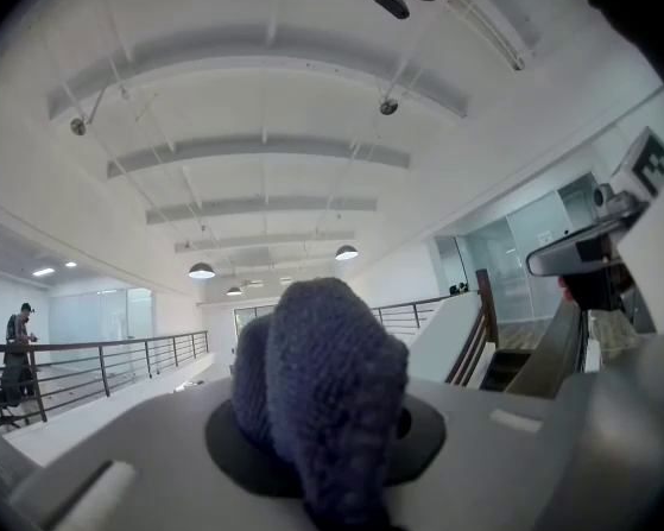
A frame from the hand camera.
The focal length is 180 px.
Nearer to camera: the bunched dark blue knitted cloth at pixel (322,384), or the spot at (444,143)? Going with the bunched dark blue knitted cloth at pixel (322,384).
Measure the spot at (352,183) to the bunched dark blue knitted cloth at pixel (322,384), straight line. 12.0 ft
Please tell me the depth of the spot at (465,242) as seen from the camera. Close to 12.2 ft.
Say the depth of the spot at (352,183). 10.9 ft.
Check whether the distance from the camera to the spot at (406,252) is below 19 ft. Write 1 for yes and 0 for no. 1
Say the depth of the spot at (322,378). It's roughly 0.3 ft from the lens.
